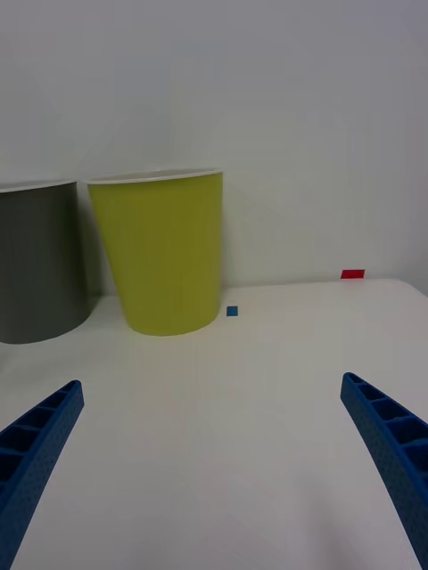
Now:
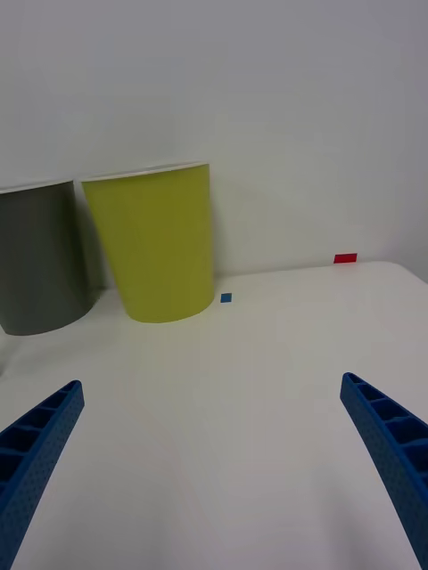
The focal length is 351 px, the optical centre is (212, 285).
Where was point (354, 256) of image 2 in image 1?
[362, 272]
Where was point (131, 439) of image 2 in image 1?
[137, 467]
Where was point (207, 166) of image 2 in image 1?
[221, 174]
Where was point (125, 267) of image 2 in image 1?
[129, 276]
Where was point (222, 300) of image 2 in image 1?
[228, 313]
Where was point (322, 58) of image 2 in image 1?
[340, 69]
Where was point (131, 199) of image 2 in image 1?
[141, 205]
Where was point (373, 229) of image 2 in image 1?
[381, 245]
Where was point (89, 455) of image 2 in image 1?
[91, 485]
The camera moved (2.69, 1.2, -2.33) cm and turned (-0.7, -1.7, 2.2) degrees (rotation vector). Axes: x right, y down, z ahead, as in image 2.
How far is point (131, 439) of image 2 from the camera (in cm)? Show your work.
In image 1: (137, 467)
Lens distortion: small
With the camera's turn undone = (137, 467) rotated by (0.7, 1.7, -2.2) degrees = (155, 463)
Disparity in x = 155 - 131 = 24 px
Pixels from centre = 155 - 212 = -57 px
Depth = (focal length * move right - pixels from centre * move ahead) / disparity = (351 * 2.69 - (-57) * (-2.33)) / 24 = (944.19 - 132.81) / 24 = 811.38 / 24 = 33.8 cm
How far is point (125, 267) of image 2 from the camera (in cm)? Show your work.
In image 1: (129, 276)
Lens distortion: small
With the camera's turn undone = (129, 276) rotated by (0.7, 1.7, -2.2) degrees = (140, 275)
Disparity in x = 140 - 125 = 15 px
Pixels from centre = 140 - 212 = -72 px
Depth = (focal length * move right - pixels from centre * move ahead) / disparity = (351 * 2.69 - (-72) * (-2.33)) / 15 = (944.19 - 167.76) / 15 = 776.43 / 15 = 51.8 cm
